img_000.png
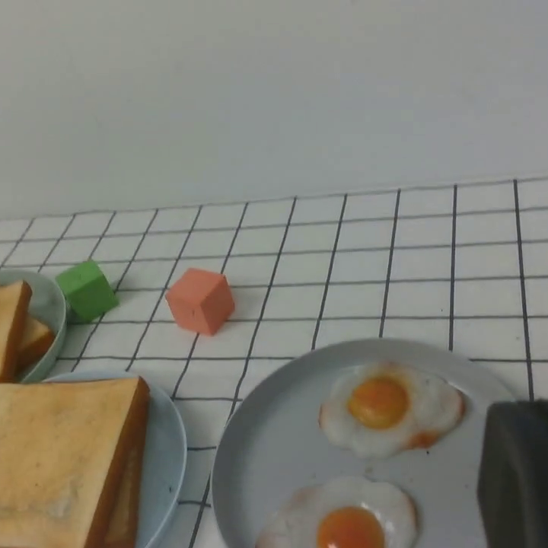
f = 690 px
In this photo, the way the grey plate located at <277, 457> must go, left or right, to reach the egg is right.
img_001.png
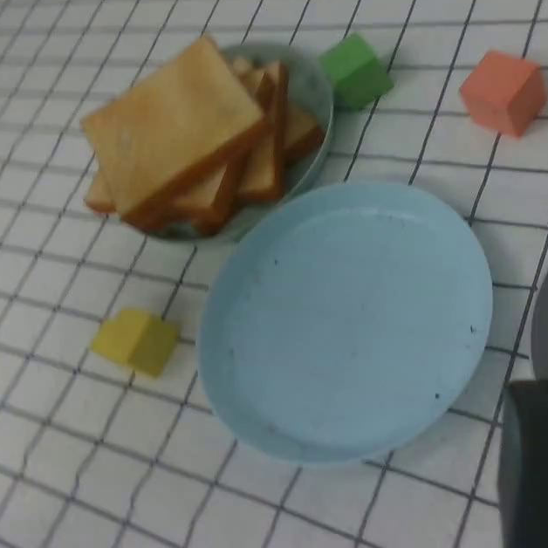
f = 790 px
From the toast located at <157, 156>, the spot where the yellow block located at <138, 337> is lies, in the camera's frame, 0.3 inches to the left, 4.6 inches down and 1.1 inches back.
